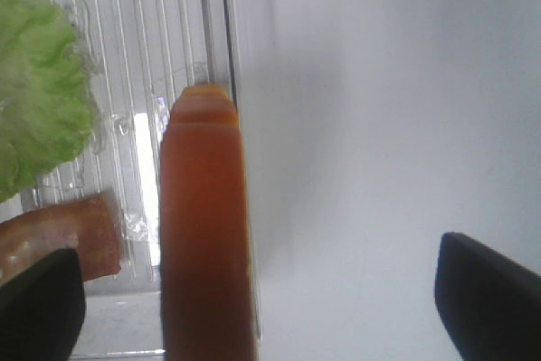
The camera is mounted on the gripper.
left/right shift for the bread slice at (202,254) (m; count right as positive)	-0.01
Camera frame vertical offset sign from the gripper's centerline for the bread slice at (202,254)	up
